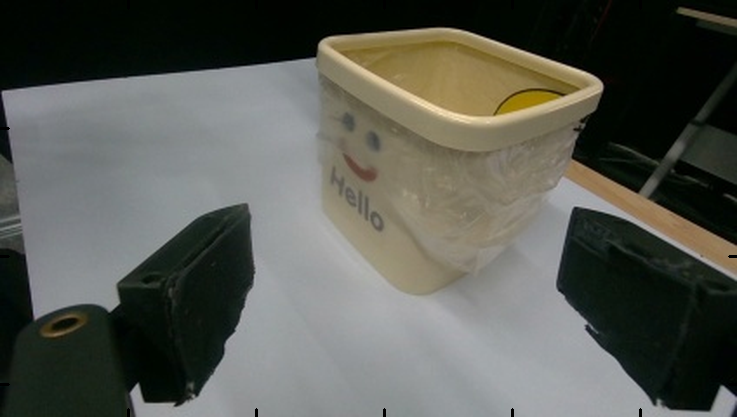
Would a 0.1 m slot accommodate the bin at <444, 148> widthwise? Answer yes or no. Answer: No
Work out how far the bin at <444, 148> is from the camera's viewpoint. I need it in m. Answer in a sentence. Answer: From the lens, the bin at <444, 148> is about 0.200 m away.
